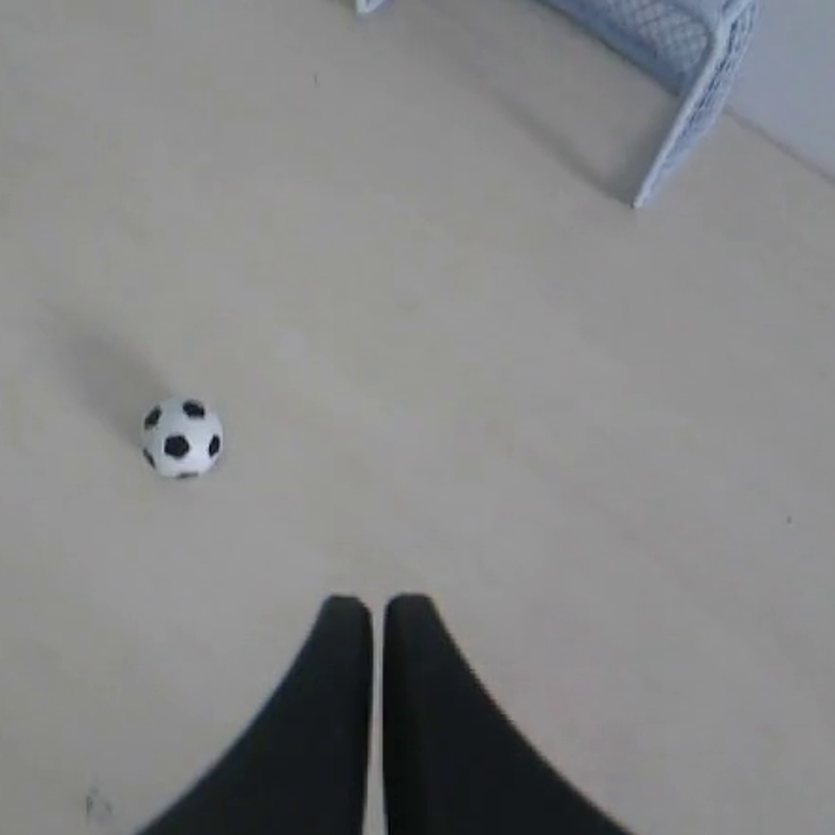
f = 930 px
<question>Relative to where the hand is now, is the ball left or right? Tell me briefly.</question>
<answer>Left for the ball.</answer>
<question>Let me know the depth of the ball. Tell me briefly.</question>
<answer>Somewhere near 40.1 cm.</answer>
